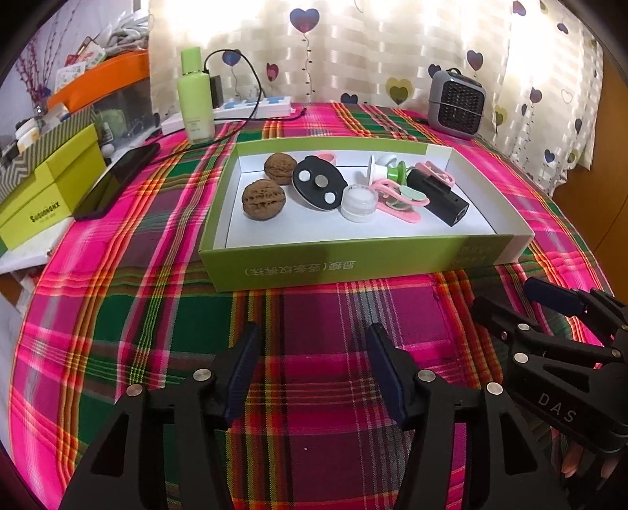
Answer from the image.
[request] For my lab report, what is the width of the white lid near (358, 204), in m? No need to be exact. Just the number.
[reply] 0.03
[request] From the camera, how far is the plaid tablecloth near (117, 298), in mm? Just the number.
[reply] 132
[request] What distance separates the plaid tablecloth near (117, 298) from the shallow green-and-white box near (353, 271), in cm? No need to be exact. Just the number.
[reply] 17
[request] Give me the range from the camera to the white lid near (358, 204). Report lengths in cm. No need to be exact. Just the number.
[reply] 17
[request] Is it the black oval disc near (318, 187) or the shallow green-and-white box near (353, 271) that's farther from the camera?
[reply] black oval disc
